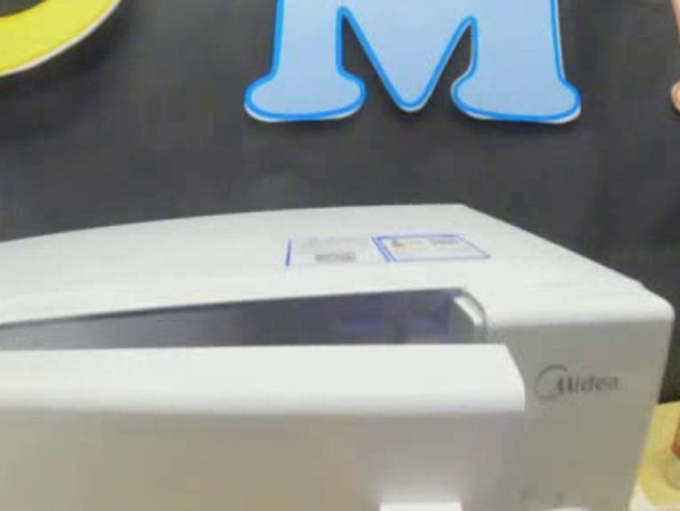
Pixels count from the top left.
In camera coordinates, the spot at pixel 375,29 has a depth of 55.0 cm.
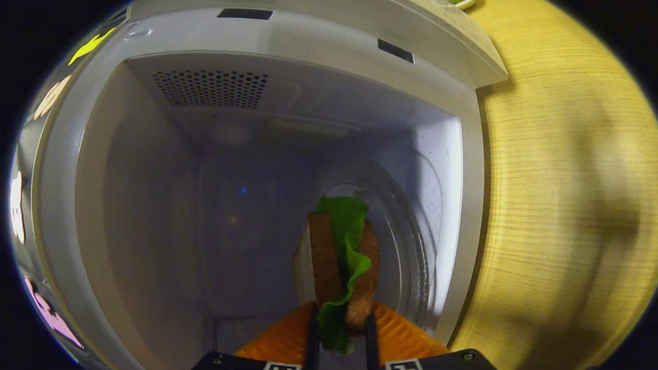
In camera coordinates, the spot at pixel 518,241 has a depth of 11.2 cm.
